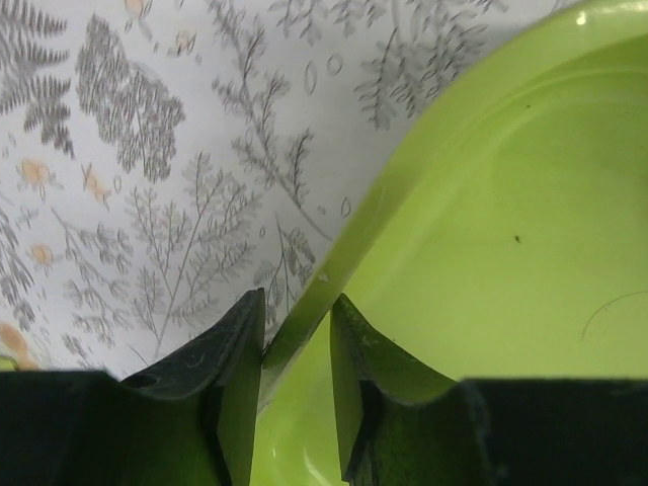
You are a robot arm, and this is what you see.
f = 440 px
Measured from the camera, is the surface at [161, 317] farther than the lime-green tub near [531, 203]?
a: Yes
b: No
Answer: a
I need to know if the surface at [569, 110] is closer than 21 centimeters to the camera.
a: No
b: Yes
Answer: b
I need the actual distance from the lime-green tub near [531, 203] to the surface at [569, 110], not the on-screen one.
a: 2 centimeters
b: 3 centimeters
c: 6 centimeters
Answer: b
Work out how far the surface at [305, 106] is from the camera's viewpoint.
a: 18 centimeters
b: 12 centimeters
c: 27 centimeters
Answer: a
Next: the surface at [392, 176] or the surface at [377, 114], which is closer to the camera?
a: the surface at [392, 176]
b: the surface at [377, 114]
Answer: a
how far away is the surface at [184, 313] from the camera in this shot
a: 85 centimeters
b: 14 centimeters
c: 46 centimeters
d: 25 centimeters
Answer: d
Find the distance between the surface at [305, 106] and the surface at [205, 243].
a: 9 centimeters
b: 42 centimeters
c: 20 centimeters
d: 4 centimeters
Answer: a
What's the depth of the surface at [205, 243] in this frame?
a: 22 centimeters
b: 14 centimeters
c: 5 centimeters
d: 9 centimeters
Answer: a
